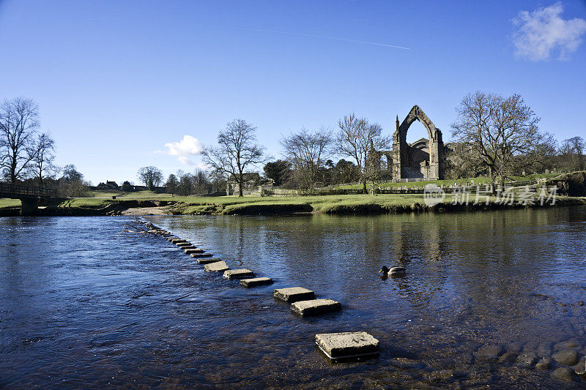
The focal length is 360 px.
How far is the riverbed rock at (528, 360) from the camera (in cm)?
463.3
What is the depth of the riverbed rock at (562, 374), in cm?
423.2
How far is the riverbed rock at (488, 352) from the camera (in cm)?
485.5
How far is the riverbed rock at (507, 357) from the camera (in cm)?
470.3
